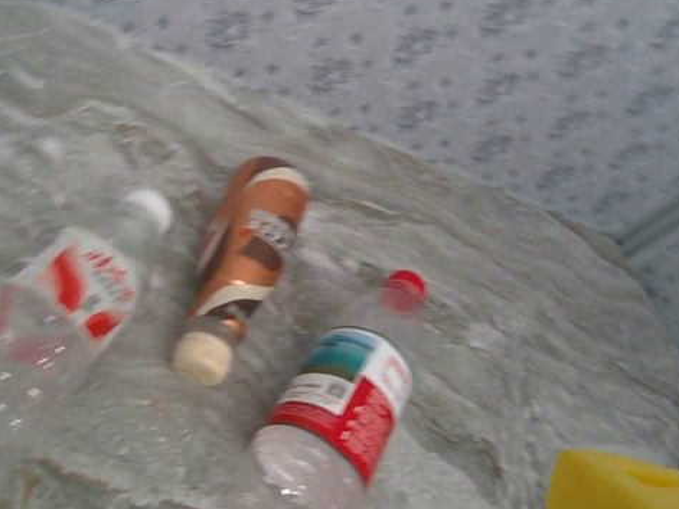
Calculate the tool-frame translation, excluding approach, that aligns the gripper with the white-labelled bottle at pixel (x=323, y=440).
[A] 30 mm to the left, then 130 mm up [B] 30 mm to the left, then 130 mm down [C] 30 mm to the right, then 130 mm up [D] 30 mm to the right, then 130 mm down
D
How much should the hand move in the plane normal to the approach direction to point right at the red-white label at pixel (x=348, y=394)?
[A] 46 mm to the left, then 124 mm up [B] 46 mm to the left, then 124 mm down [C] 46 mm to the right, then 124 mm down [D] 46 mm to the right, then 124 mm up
C
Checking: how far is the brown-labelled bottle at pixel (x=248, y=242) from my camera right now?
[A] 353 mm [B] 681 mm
A
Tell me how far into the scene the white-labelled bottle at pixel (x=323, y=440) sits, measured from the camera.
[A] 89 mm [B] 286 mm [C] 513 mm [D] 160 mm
B
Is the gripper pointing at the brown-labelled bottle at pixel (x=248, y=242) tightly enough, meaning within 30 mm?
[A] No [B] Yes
A
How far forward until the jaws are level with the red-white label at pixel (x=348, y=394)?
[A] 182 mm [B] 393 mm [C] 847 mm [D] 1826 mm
A
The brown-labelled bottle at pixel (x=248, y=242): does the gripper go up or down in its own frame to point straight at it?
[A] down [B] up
A
